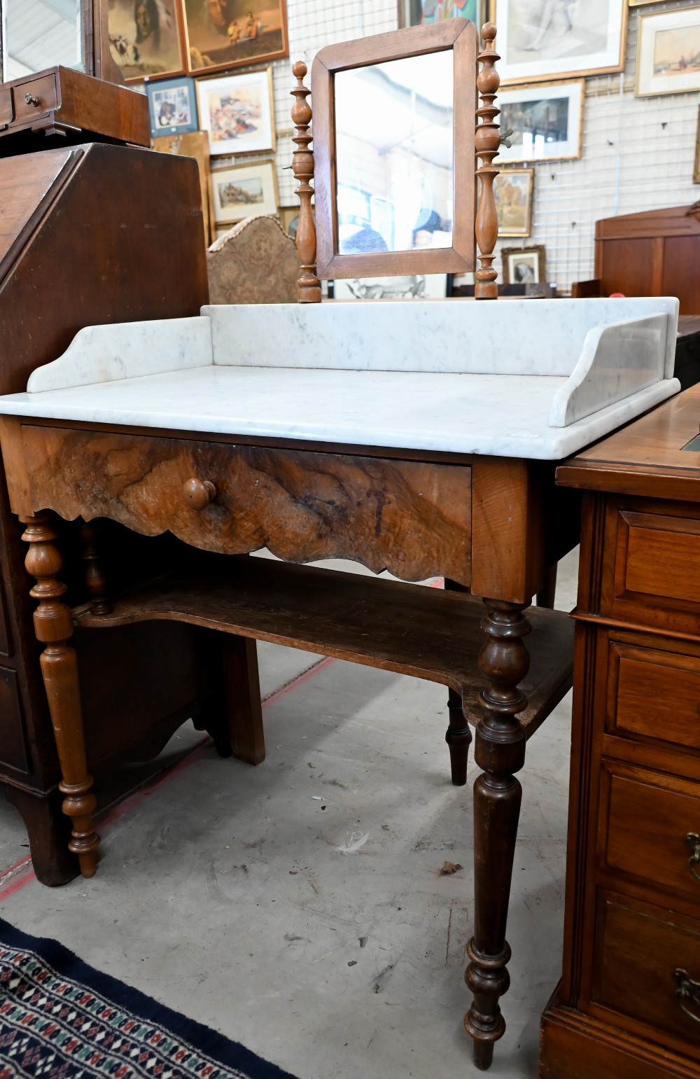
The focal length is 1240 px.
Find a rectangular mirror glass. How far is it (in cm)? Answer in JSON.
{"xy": [395, 152], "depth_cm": 203.8}
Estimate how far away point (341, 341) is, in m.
2.064
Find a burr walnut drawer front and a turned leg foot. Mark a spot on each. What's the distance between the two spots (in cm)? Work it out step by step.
Burr walnut drawer front: at (261, 496), depth ≈ 163.7 cm
Turned leg foot: at (496, 817), depth ≈ 157.1 cm
Offset in the image plane ≈ 50.7 cm
Depth offset = 163.7 - 157.1 = 6.6 cm
Distance = sqrt(offset in the image plane^2 + depth offset^2) = sqrt(50.7^2 + 6.6^2) = 51.1 cm
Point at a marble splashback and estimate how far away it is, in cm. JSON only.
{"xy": [425, 332], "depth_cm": 198.4}
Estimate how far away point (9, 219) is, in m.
1.924
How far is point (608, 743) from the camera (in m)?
1.508
